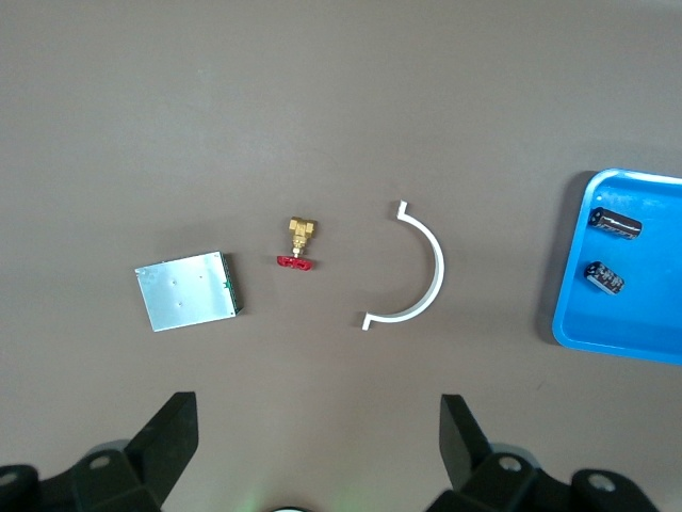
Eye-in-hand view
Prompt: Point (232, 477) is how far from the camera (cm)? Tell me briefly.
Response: Point (232, 477) lies at roughly 69.3 cm from the camera.

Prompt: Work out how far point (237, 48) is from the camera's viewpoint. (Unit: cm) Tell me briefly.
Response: The z-distance from the camera to point (237, 48) is 57.7 cm.

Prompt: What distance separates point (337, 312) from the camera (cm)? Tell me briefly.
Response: The image puts point (337, 312) at a depth of 63.9 cm.

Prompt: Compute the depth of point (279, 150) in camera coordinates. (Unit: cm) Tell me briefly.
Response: The scene depth at point (279, 150) is 59.9 cm.

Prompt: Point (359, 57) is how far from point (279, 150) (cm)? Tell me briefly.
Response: As the crow flies, point (279, 150) to point (359, 57) is 17.2 cm.

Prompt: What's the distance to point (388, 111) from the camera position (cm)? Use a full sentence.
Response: Seen from the camera, point (388, 111) lies at a depth of 58.7 cm.

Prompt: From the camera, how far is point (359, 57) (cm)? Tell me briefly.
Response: Point (359, 57) is at a depth of 57.5 cm.

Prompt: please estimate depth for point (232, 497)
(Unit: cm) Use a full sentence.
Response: From the look of it, point (232, 497) is 70.0 cm from the camera.

